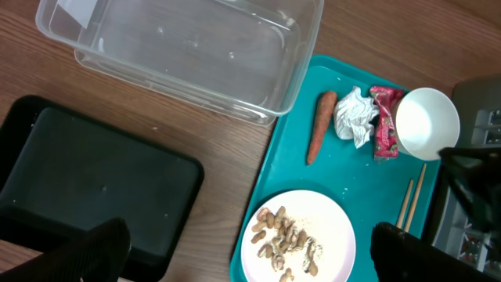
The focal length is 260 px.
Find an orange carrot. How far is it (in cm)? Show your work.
Position in the image: (327, 100)
Opposite edges: (314, 160), (329, 91)
Size in pixels = √((329 - 314)² + (160 - 91)²) = 71 px
Real size ≈ 11.6 cm
Distance = focal length × real size / size in pixels = 260 × 11.6 / 71 = 42.5 cm
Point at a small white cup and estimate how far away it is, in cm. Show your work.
Position in the image: (425, 116)
Opposite edges: (420, 89), (433, 159)
Size in pixels = √((433 - 420)² + (159 - 89)²) = 71 px
Real size ≈ 11.8 cm
Distance = focal length × real size / size in pixels = 260 × 11.8 / 71 = 43.2 cm
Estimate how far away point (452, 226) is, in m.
0.406
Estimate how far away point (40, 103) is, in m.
0.359
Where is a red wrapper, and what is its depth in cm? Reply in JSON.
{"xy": [387, 96], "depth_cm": 41.9}
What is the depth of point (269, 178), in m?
0.416
